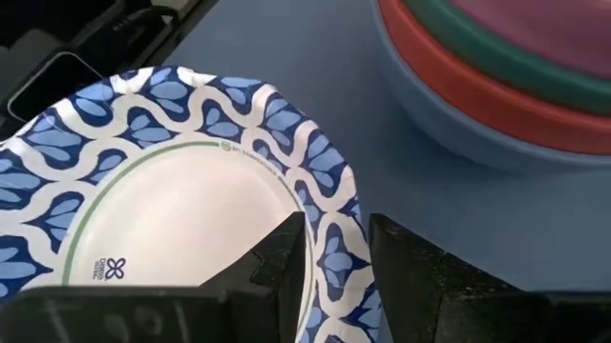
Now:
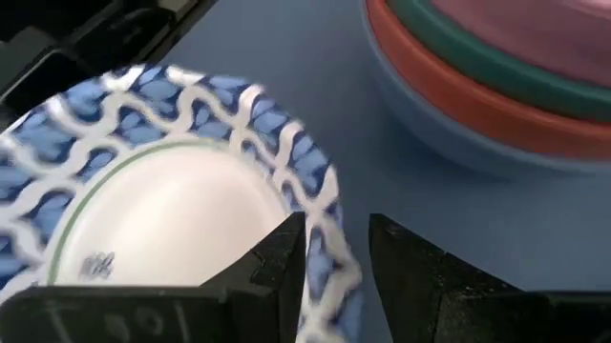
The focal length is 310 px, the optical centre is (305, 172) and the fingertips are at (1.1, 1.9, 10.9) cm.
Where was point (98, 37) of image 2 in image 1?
[99, 40]
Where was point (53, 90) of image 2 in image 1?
[58, 94]
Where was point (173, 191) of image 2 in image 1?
[188, 191]
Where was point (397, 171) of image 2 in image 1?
[406, 169]
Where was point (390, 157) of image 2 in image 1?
[400, 156]
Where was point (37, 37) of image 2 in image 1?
[44, 40]
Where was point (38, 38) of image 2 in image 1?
[45, 41]
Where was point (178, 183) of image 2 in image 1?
[189, 183]
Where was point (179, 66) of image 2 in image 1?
[187, 66]
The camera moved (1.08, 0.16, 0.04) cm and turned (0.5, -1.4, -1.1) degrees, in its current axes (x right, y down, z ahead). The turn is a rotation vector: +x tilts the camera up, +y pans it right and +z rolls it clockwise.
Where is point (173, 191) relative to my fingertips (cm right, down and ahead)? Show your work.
Same point in image 1: (188, 191)
Lens distortion: small
With the camera's turn undone = (188, 191) rotated by (-0.5, 1.4, 1.1) degrees = (196, 191)
Parallax in x = 196 - 173 = 23 px
Pixels from centre = 196 - 305 = -109 px
Depth = (focal length * move right - pixels from centre * move ahead) / parallax = (310 * 1.08 - (-109) * 0.04) / 23 = (334.8 - (-4.36)) / 23 = 339.16 / 23 = 14.7 cm
Right of the camera = (x - centre x) * depth / focal length = (173 - 305) * 14.7 / 310 = -6.3 cm
Down from the camera = (y - centre y) * depth / focal length = (191 - 172) * 14.7 / 310 = 0.9 cm
From the fingertips = (right, down, depth) - fingertips = (-6.3, 0.9, 14.7) - (1.1, 1.9, 10.9) = (-7.4, -1.0, 3.8) cm
If I closed now, would that point be between the fingertips? no
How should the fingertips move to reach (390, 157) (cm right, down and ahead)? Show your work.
Same point in image 1: (400, 156)
Lens distortion: small
With the camera's turn undone = (400, 156) rotated by (-0.5, 1.4, 1.1) degrees = (409, 161)
Parallax in x = 409 - 390 = 19 px
Pixels from centre = 409 - 305 = 104 px
Depth = (focal length * move right - pixels from centre * move ahead) / parallax = (310 * 1.08 - 104 * 0.04) / 19 = (334.8 - 4.16) / 19 = 330.64 / 19 = 17.4 cm
Right of the camera = (x - centre x) * depth / focal length = (390 - 305) * 17.4 / 310 = 4.8 cm
Down from the camera = (y - centre y) * depth / focal length = (157 - 172) * 17.4 / 310 = -0.8 cm
From the fingertips = (right, down, depth) - fingertips = (4.8, -0.8, 17.4) - (1.1, 1.9, 10.9) = (3.7, -2.7, 6.5) cm
If I closed now, would that point be between the fingertips? no
